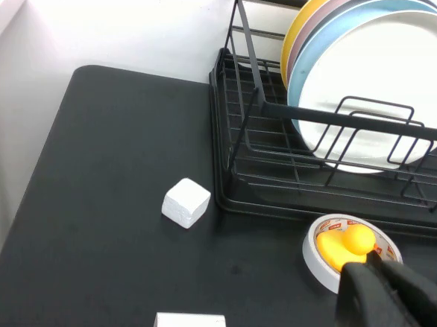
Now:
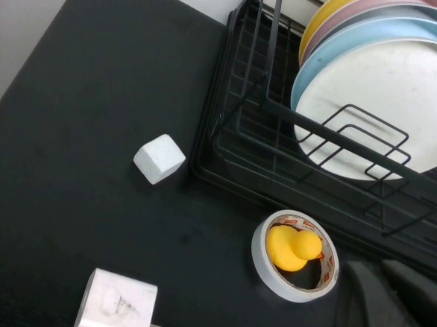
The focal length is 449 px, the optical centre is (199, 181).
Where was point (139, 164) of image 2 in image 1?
[168, 212]
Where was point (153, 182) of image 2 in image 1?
[187, 226]
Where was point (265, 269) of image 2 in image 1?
[328, 275]
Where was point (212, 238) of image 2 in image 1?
[262, 262]
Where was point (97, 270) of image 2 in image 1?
[158, 314]
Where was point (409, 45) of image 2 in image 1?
[378, 25]
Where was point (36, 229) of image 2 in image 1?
[87, 297]
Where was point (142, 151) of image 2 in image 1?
[168, 198]
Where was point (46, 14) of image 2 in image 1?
[47, 131]
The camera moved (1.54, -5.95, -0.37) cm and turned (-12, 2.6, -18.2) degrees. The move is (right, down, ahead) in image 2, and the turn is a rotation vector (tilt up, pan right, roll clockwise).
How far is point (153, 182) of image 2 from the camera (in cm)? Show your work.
Same point in image 1: (187, 226)
Lens distortion: small
With the camera's turn undone = (187, 226) rotated by (12, -2.6, 18.2) degrees = (168, 124)
Shift in y = 124 − 182 = -58 px
Pixels from centre = 124 − 181 = -57 px
Depth = (focal length × move down − pixels from centre × move ahead) / shift = (449 × (-5.95) − (-57) × (-0.37)) / (-58) = (-2671.55 − 21.09) / (-58) = -2692.64 / (-58) = 46.4 cm
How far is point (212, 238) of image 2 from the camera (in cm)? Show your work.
Same point in image 1: (262, 262)
Lens distortion: small
With the camera's turn undone = (262, 262) rotated by (12, -2.6, 18.2) degrees = (228, 180)
Shift in y = 180 − 238 = -58 px
Pixels from centre = 180 − 181 = -1 px
Depth = (focal length × move down − pixels from centre × move ahead) / shift = (449 × (-5.95) − (-1) × (-0.37)) / (-58) = (-2671.55 − 0.37) / (-58) = -2671.92 / (-58) = 46.1 cm
